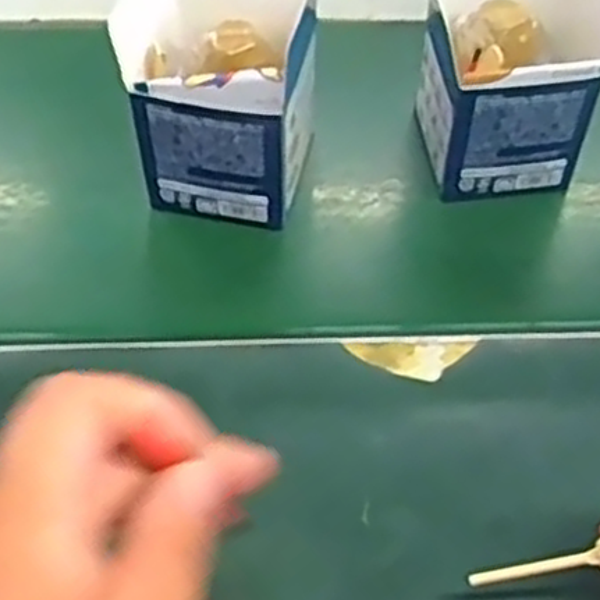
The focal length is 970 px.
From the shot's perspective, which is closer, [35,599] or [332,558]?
[35,599]

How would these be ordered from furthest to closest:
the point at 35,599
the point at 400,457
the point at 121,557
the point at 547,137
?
the point at 547,137
the point at 400,457
the point at 121,557
the point at 35,599

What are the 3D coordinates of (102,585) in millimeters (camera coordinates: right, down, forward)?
(-48, 69, 242)

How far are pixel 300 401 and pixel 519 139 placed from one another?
7.48 inches

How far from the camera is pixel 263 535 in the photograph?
0.454 metres

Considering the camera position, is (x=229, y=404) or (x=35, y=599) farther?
(x=229, y=404)

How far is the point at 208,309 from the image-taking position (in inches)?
22.98

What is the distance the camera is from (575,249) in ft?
1.902

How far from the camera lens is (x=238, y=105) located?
48.8cm

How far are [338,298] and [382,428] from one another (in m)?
0.099

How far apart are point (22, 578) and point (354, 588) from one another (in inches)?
9.62

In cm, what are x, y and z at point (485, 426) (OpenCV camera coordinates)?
(9.3, 6.4, 49.0)

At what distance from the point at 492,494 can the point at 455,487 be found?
1.8 cm

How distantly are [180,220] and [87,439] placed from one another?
33.6 cm

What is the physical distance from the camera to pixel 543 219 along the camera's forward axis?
57.6 cm

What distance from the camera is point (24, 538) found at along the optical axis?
23.4 cm

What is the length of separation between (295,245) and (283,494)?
16.0 centimetres

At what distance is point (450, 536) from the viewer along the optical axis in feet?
1.528

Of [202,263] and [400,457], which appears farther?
[202,263]

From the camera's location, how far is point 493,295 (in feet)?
1.844

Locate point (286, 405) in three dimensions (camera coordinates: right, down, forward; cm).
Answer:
(-0.7, 5.2, 48.9)

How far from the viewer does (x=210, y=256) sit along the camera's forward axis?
581mm

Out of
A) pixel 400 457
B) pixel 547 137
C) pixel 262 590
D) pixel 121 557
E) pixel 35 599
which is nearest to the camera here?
pixel 35 599
